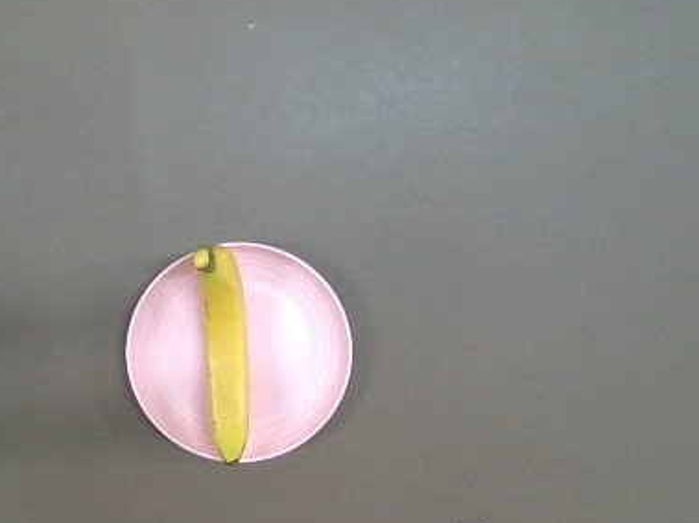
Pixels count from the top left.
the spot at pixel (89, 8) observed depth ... 23.3 inches.
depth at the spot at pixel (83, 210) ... 24.0 inches.
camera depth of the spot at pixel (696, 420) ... 27.6 inches.
